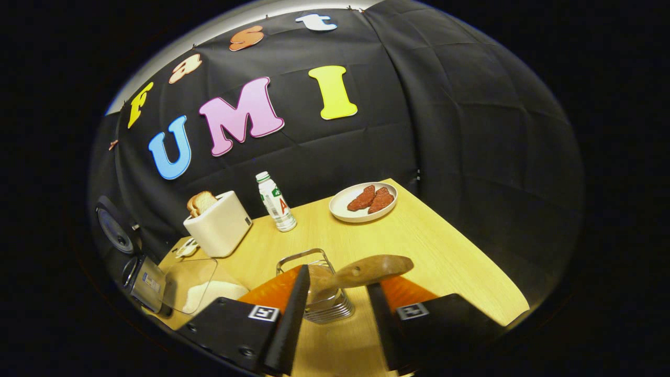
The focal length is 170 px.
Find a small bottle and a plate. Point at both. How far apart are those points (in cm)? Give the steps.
Small bottle: pixel (278, 208), depth ~ 46.5 cm
Plate: pixel (352, 216), depth ~ 42.1 cm
Offset across the image ~ 21.0 cm
Depth offset = 46.5 - 42.1 = 4.4 cm
Total distance = sqrt(offset across the image**2 + depth offset**2) = sqrt(21.0**2 + 4.4**2) = 21.5 cm
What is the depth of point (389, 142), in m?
0.740
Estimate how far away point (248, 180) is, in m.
0.679
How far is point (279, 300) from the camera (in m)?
0.081
